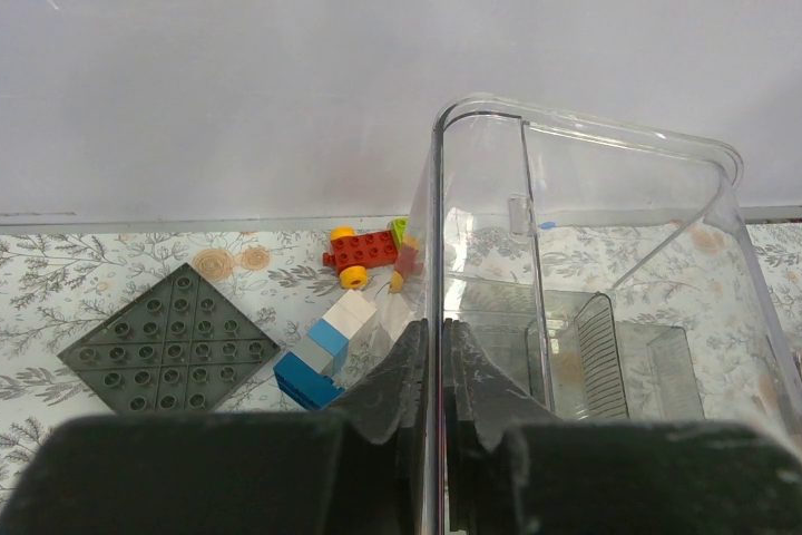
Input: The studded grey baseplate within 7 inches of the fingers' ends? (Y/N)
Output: N.
